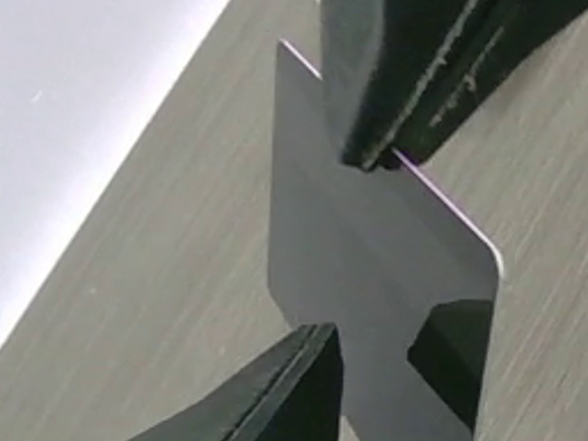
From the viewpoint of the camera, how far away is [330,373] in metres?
0.140

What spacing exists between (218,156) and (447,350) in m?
0.514

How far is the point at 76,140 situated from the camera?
2.428 ft

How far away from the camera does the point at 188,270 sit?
23.32 inches

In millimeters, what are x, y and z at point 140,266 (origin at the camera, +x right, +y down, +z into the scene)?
(-90, 29, 640)

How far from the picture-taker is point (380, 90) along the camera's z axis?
0.419 ft

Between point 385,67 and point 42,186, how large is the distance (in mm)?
643

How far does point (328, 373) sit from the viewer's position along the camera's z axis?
0.140m

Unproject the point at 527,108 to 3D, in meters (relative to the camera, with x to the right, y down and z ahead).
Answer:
(0.106, -0.051, 0.440)

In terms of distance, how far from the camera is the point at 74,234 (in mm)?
732

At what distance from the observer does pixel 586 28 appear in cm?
43.4

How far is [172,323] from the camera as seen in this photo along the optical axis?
1.902 feet

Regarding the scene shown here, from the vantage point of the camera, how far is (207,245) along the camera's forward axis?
0.592 metres

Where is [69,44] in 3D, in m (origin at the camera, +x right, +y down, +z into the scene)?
(-0.147, -0.120, 0.719)
